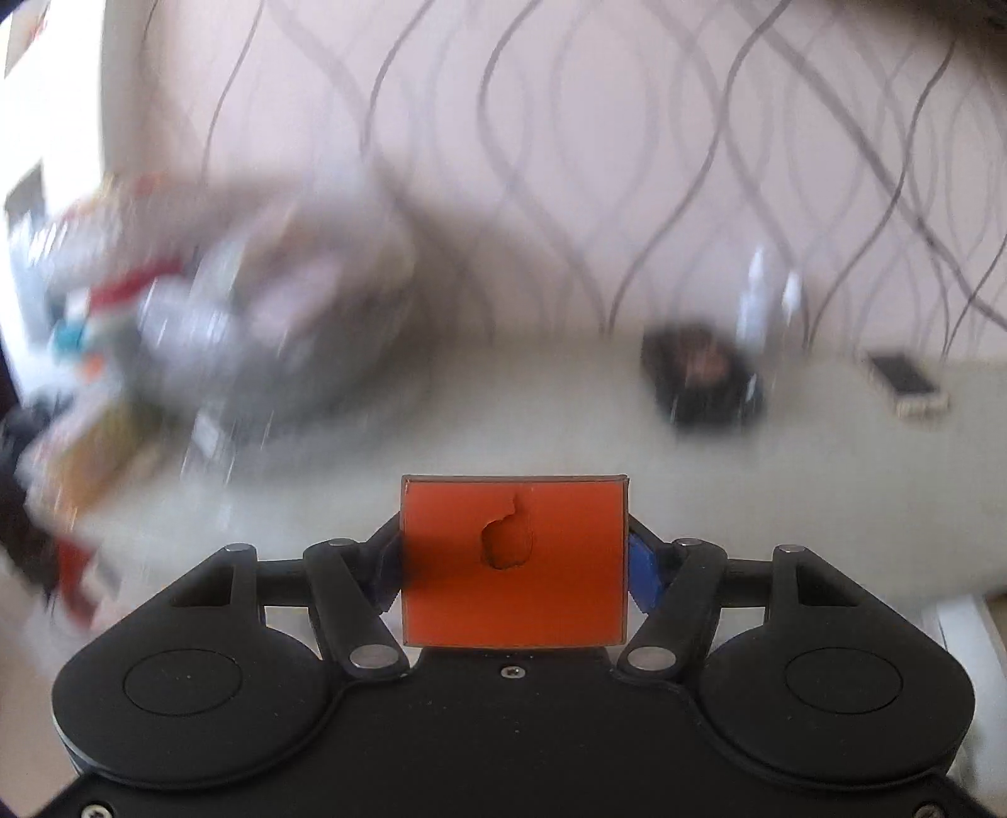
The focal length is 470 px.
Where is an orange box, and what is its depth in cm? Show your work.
Location: (505, 560)
Endpoints: (403, 562), (625, 562)
Size in pixels = 625 - 403 = 222 px
Real size ≈ 5.5 cm
Distance = focal length · real size / size in pixels = 470 · 5.5 / 222 = 11.6 cm
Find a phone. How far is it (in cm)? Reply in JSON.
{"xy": [914, 396], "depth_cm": 37.6}
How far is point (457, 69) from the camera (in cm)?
41.0
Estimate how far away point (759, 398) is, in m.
0.37
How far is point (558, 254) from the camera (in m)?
0.51
